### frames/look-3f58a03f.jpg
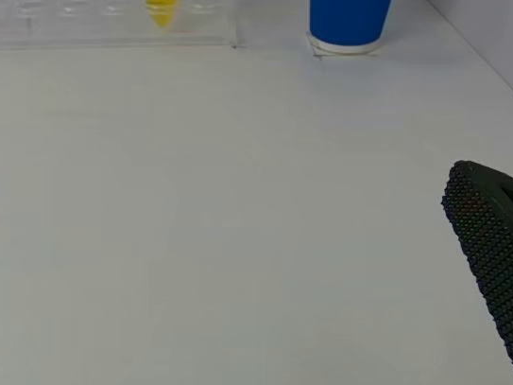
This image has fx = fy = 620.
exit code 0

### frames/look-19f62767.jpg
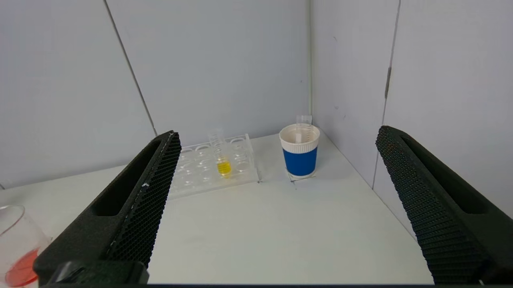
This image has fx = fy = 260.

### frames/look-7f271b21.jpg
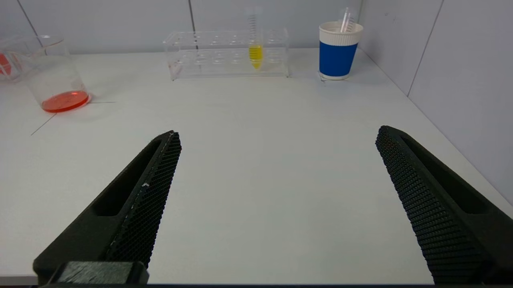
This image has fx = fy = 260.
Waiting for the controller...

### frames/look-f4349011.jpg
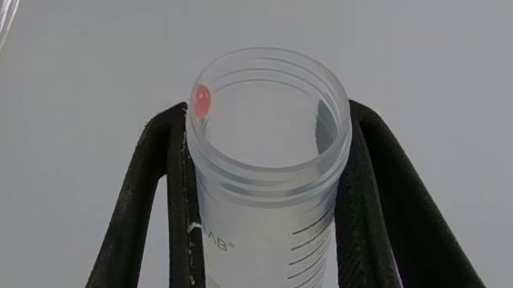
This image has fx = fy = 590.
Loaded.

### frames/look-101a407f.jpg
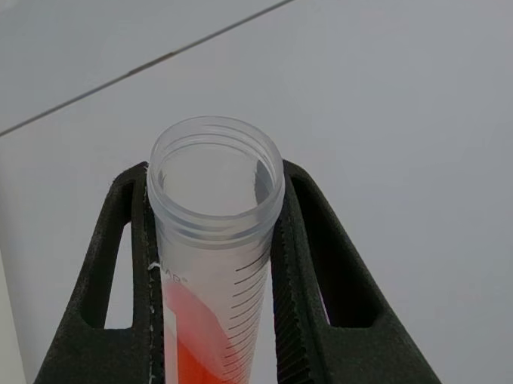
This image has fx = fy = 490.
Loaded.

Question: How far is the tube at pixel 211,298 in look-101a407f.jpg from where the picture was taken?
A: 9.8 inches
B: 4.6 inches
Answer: B

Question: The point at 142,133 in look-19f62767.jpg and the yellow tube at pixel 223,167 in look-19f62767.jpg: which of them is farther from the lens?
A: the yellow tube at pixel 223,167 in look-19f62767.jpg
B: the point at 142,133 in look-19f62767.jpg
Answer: B

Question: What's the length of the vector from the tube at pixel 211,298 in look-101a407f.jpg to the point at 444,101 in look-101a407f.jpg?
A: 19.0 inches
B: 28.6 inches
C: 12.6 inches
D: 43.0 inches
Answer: C

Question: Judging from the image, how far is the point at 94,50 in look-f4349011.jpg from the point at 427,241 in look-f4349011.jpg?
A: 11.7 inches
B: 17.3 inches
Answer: A

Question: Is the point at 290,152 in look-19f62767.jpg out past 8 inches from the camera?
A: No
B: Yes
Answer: B

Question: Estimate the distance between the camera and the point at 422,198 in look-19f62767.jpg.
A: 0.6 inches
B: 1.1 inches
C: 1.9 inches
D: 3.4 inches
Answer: D

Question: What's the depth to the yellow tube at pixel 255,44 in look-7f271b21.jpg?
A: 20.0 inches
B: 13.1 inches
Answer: A

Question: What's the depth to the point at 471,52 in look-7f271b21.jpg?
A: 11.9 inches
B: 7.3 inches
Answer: A

